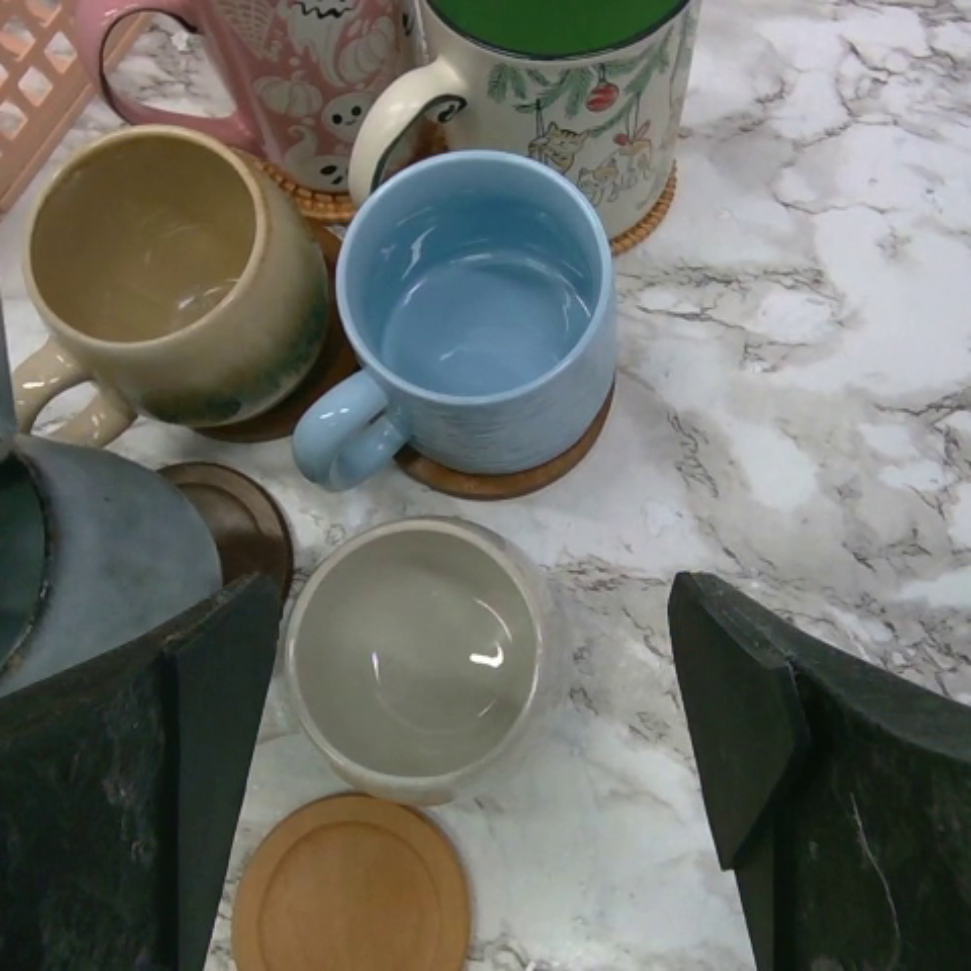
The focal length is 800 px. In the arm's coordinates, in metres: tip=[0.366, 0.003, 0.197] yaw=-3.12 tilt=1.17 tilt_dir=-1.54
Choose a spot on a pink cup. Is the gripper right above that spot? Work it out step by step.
Pink cup: pixel (306, 65)
Going straight down, the gripper lands at: (502, 657)
Error right in the picture ≈ -0.067 m
Error up in the picture ≈ 0.205 m
Picture right, in the arm's axes = (cos(yaw), sin(yaw)) = (cos(-3.12), sin(-3.12)) = (-1.000, -0.022)
Picture up, in the arm's axes = (-sin(yaw), cos(yaw)) = (0.022, -1.000)
Move = error right * picture right + error up * picture up = -0.067 * (-1.000, -0.022) + 0.205 * (0.022, -1.000) = (0.072, -0.204) m
New position = tip + move = (0.366, 0.003) + (0.072, -0.204) = (0.438, -0.201) m
Distance to move = sqrt(0.072^2 + (-0.204)^2) = 0.216 m
Lined up (within 0.02 m)? 0.216 >= 0.02, so no
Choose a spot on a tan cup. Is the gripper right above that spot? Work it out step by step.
Tan cup: pixel (174, 272)
Going straight down, the gripper lands at: (502, 657)
Error right in the picture ≈ -0.135 m
Error up in the picture ≈ 0.158 m
Picture right, in the arm's axes = (cos(yaw), sin(yaw)) = (cos(-3.12), sin(-3.12)) = (-1.000, -0.022)
Picture up, in the arm's axes = (-sin(yaw), cos(yaw)) = (0.022, -1.000)
Move = error right * picture right + error up * picture up = -0.135 * (-1.000, -0.022) + 0.158 * (0.022, -1.000) = (0.138, -0.155) m
New position = tip + move = (0.366, 0.003) + (0.138, -0.155) = (0.504, -0.152) m
Distance to move = sqrt(0.138^2 + (-0.155)^2) = 0.208 m
Lined up (within 0.02 m)? 0.208 >= 0.02, so no
